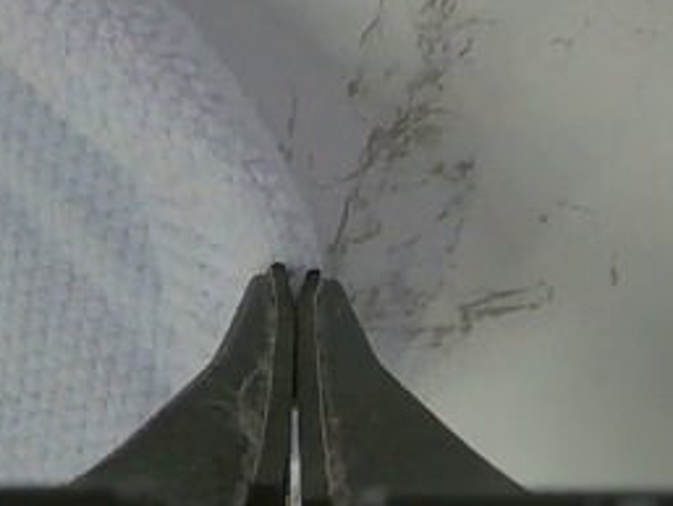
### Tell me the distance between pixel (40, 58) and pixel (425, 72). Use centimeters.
7.7

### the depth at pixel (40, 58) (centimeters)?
20.0

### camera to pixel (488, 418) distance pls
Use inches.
8.2

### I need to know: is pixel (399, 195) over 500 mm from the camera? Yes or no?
No

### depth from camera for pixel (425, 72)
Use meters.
0.207

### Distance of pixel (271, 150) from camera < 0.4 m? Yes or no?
Yes

